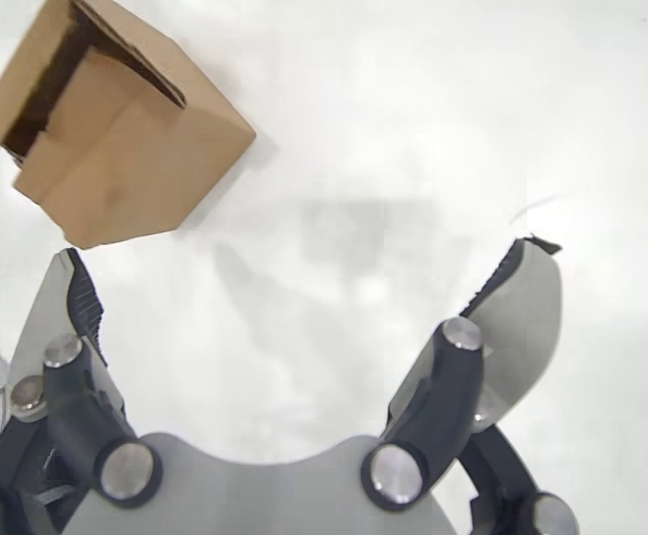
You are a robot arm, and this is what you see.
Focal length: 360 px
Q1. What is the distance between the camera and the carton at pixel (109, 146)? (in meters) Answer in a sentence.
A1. In camera coordinates, the carton at pixel (109, 146) has a depth of 0.127 m.

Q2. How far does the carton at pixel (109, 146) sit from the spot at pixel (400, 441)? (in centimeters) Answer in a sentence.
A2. From the spot at pixel (400, 441) to the carton at pixel (109, 146) it is 13.7 cm.

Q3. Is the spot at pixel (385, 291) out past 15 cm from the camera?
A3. Yes

